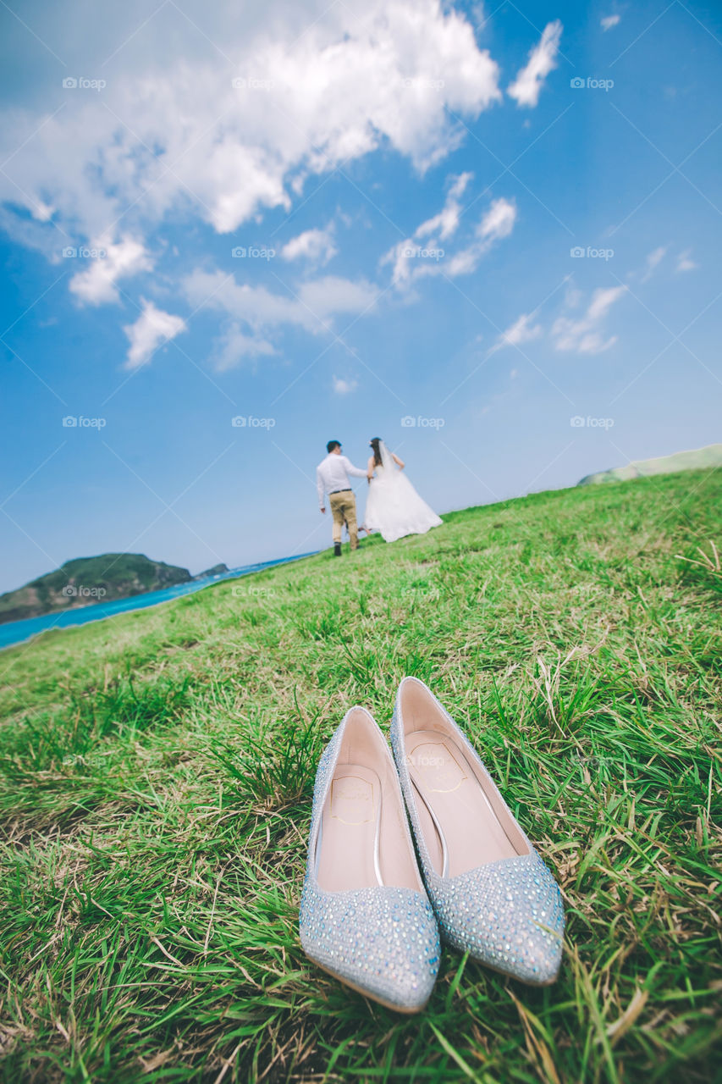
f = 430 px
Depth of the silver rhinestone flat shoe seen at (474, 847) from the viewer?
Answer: About 27.4 cm.
